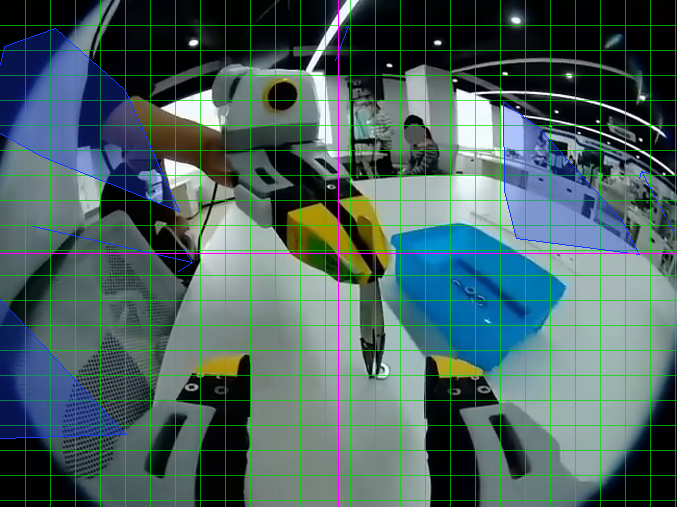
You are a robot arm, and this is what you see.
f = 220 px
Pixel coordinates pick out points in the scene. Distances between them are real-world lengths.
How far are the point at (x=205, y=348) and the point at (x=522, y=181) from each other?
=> The distance is about 369.0 cm.
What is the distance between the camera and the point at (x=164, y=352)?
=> About 18.0 cm.
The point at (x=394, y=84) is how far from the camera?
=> Roughly 362.0 cm from the viewpoint.
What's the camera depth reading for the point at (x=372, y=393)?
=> The point at (x=372, y=393) sits about 13.9 cm away.
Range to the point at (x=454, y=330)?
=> I'd estimate 16.1 cm.
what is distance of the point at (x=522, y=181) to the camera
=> Estimated at 228.2 cm.
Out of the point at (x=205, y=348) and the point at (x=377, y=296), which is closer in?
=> The point at (x=377, y=296), by the look of it.
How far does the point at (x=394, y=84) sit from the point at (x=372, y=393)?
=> I get 527.9 cm.
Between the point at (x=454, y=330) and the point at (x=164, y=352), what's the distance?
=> About 30.0 cm.
